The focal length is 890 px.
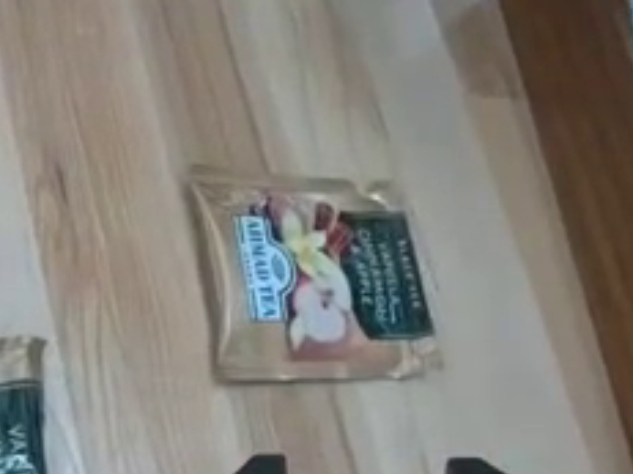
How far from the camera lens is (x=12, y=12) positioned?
25.8 centimetres

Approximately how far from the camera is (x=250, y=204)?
10.70 inches

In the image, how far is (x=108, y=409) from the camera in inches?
8.64

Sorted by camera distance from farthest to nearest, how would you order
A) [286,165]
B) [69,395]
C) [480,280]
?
1. [480,280]
2. [286,165]
3. [69,395]

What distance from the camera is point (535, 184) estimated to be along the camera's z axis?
0.35m

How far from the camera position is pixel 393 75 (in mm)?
334

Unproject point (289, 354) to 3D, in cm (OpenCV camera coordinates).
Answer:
(-0.8, 3.4, 25.5)

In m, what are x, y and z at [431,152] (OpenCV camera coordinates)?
(0.041, -0.030, 0.327)

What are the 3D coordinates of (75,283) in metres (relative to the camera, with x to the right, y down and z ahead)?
(-0.063, 0.012, 0.230)

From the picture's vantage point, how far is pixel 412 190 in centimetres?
31.3

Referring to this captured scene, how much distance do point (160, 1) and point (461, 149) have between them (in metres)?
0.12

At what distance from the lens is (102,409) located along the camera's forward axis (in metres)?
0.22

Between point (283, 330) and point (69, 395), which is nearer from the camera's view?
point (69, 395)

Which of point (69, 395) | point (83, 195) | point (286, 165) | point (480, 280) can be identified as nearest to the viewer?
point (69, 395)

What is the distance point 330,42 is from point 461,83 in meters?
0.06

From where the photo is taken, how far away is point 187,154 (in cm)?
26.8

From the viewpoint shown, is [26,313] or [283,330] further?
[283,330]

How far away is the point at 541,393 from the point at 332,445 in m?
0.09

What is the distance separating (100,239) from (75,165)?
2.3cm

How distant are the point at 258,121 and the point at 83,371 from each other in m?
0.11

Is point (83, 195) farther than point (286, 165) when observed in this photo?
No

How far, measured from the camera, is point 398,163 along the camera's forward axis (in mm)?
315

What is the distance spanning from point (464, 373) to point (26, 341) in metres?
0.14
